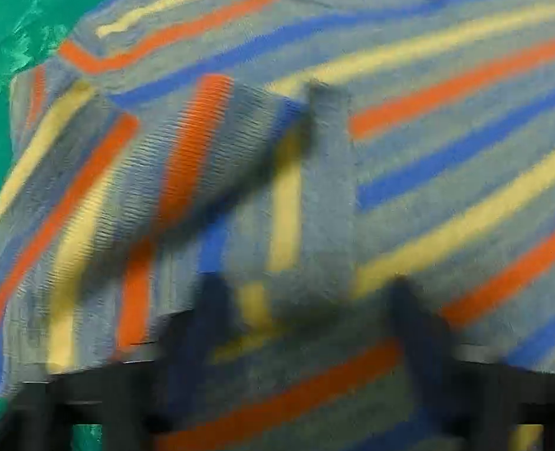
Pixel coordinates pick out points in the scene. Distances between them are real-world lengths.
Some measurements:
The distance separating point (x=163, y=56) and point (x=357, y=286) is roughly 4.5 inches.
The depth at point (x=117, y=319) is 4.2 inches.
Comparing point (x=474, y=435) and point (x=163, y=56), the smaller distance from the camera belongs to point (x=474, y=435).
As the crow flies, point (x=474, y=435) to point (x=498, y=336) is 2.0 inches.
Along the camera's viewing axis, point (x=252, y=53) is 5.0 inches out.
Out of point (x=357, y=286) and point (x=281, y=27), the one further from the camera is point (x=281, y=27).
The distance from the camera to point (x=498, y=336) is 3.5 inches.
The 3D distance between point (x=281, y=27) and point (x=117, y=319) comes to 4.9 inches.
